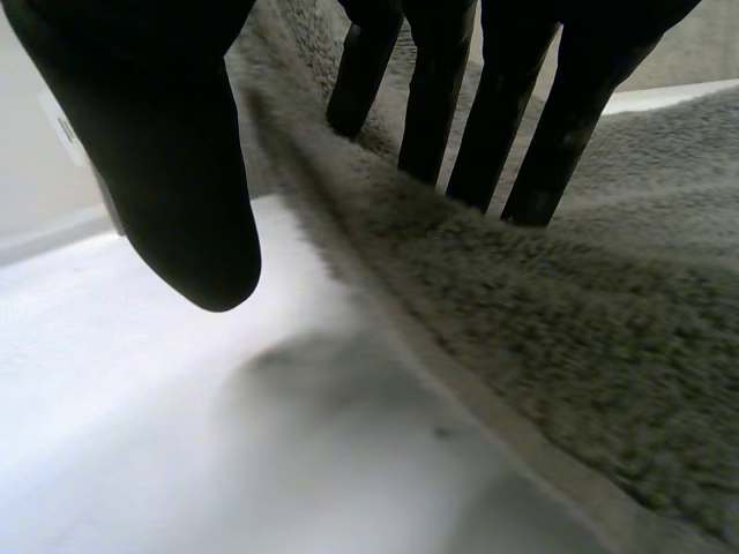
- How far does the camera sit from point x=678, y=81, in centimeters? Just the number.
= 58.3
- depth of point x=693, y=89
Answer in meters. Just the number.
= 0.555
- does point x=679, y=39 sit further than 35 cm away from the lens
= yes
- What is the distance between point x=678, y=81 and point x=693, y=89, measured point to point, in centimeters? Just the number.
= 3.5
